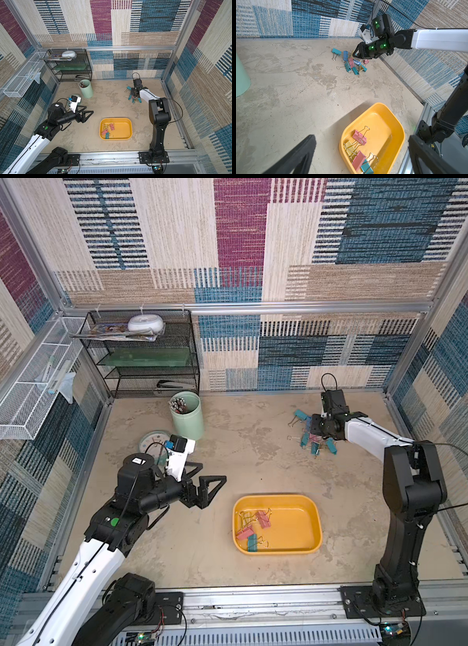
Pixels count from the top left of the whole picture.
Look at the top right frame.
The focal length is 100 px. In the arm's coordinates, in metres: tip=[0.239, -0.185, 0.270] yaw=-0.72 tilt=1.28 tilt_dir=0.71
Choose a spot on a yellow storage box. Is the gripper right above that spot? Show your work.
Yellow storage box: at (380, 120)
Where the gripper would land: (323, 169)
Gap right in the image ≈ 0.205 m
Gap up in the image ≈ 0.167 m
Image right, in the arm's axes = (cos(yaw), sin(yaw)) = (cos(-0.72), sin(-0.72)) = (0.752, -0.659)
Image up, in the arm's axes = (-sin(yaw), cos(yaw)) = (0.659, 0.752)
Move = gap right × image right + gap up × image up = 0.205 × (0.752, -0.659) + 0.167 × (0.659, 0.752) = (0.264, -0.010) m
Goal = tip + move = (0.239, -0.185) + (0.264, -0.010) = (0.503, -0.195) m
Length of the move = √(0.264² + (-0.010)²) = 0.264 m
Lined up (within 0.02 m)? 0.264 ≥ 0.02, so no
